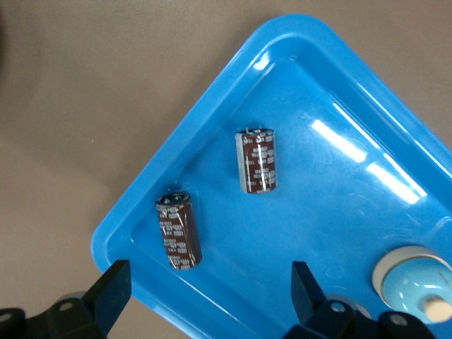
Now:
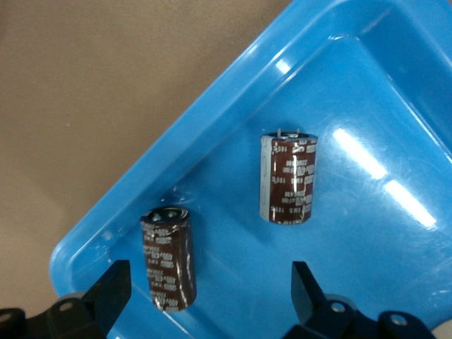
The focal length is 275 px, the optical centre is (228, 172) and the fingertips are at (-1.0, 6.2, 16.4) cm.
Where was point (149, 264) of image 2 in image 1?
[165, 235]
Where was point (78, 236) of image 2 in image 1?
[108, 224]
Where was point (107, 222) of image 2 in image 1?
[129, 211]
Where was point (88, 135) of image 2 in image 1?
[108, 146]
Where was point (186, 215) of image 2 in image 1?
[188, 197]
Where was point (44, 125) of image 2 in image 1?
[74, 142]
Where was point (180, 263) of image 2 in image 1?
[187, 233]
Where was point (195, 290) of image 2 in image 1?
[201, 252]
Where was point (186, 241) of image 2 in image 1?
[190, 215]
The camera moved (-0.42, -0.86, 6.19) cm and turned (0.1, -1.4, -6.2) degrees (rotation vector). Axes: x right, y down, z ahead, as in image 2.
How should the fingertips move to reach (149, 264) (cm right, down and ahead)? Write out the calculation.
Match in image 1: (165, 235)
Lens distortion: small
With the camera's turn undone = (165, 235) rotated by (-0.1, 1.4, 6.2) degrees = (166, 228)
Shift in y = 228 - 264 = -36 px
Pixels from centre = 228 - 172 = 56 px
Depth = (focal length · move down - pixels from centre · move ahead) / shift = (275 · (-0.86) - 56 · 6.19) / (-36) = (-236.5 - 346.64) / (-36) = -583.14 / (-36) = 16.2 cm
Right of the camera = (x - centre x) · depth / focal length = (149 - 228) · 16.2 / 275 = -4.7 cm
Down from the camera = (y - centre y) · depth / focal length = (264 - 172) · 16.2 / 275 = 5.4 cm
Offset = (right, down, depth) - fingertips = (-4.7, 5.4, 16.2) - (-1.0, 6.2, 16.4) = (-3.7, -0.8, -0.2) cm
Would the fingertips close on that exact spot? maybe
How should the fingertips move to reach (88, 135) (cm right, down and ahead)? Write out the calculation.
Match in image 1: (108, 146)
Lens distortion: small
With the camera's turn undone = (108, 146) rotated by (-0.1, 1.4, 6.2) degrees = (119, 134)
Shift in x = 119 - 88 = 31 px
Pixels from centre = 119 - 228 = -109 px
Depth = (focal length · move right - pixels from centre · move ahead) / shift = (275 · (-0.42) - (-109) · 6.19) / 31 = (-115.5 - (-674.71)) / 31 = 559.21 / 31 = 18.0 cm
Right of the camera = (x - centre x) · depth / focal length = (88 - 228) · 18.0 / 275 = -9.2 cm
Down from the camera = (y - centre y) · depth / focal length = (135 - 172) · 18.0 / 275 = -2.4 cm
Offset = (right, down, depth) - fingertips = (-9.2, -2.4, 18.0) - (-1.0, 6.2, 16.4) = (-8.2, -8.6, 1.6) cm
Would the fingertips close on that exact spot? no
